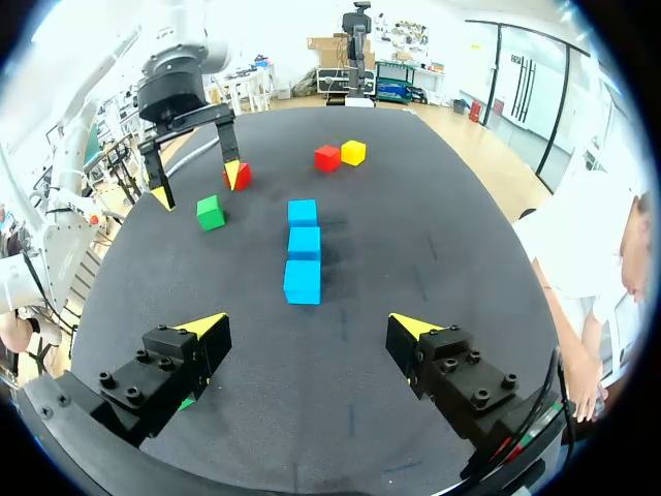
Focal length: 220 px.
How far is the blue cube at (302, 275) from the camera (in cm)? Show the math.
Real span ≈ 3.9 cm
Edges: (302, 260), (302, 304)
Span in the image = 304 − 260 = 44 px
Depth = focal length × real span / span in the image = 220 × 3.9 / 44 = 19.5 cm
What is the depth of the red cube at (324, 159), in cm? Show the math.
Real span ≈ 4.1 cm
Edges: (314, 159), (340, 159)
Span in the image = 340 − 314 = 26 px
Depth = focal length × real span / span in the image = 220 × 4.1 / 26 = 34.7 cm
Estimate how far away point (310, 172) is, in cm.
33.6
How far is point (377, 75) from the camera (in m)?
2.904
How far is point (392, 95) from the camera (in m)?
3.060
